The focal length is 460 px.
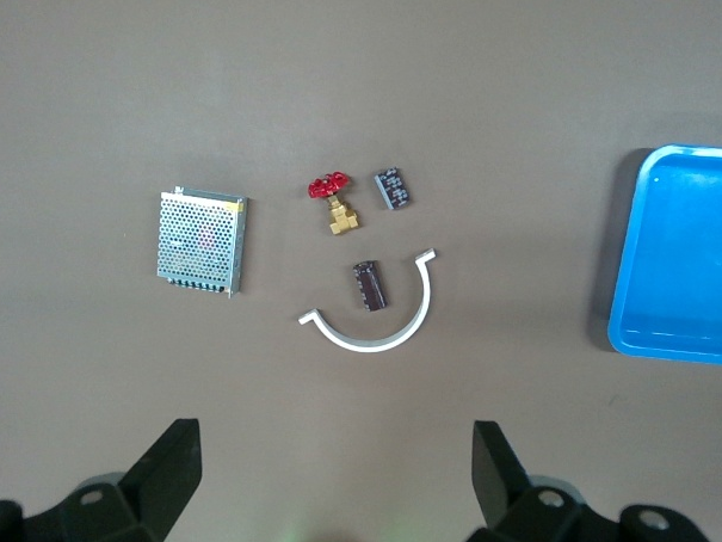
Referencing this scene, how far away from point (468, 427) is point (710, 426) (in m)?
0.333

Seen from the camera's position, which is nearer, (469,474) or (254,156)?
(254,156)

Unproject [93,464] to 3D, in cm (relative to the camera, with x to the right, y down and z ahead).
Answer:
(-40.9, 29.7, 70.5)

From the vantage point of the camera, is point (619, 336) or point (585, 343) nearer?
point (619, 336)

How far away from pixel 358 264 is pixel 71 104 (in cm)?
42.9

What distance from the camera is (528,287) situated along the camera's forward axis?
1.997 feet

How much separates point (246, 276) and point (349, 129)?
9.37 inches

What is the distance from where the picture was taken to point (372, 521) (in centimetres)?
69.3

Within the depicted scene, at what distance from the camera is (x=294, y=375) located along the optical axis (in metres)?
0.655

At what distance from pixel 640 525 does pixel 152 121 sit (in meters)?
0.651

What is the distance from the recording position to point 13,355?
676 millimetres

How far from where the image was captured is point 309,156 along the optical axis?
23.41 inches

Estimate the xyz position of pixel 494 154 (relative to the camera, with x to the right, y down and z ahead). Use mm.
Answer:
(168, -146, 579)

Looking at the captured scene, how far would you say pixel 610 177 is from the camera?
1.886ft

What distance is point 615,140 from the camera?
56.6 centimetres

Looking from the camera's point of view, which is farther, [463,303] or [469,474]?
[469,474]

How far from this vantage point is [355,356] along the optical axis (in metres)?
0.643
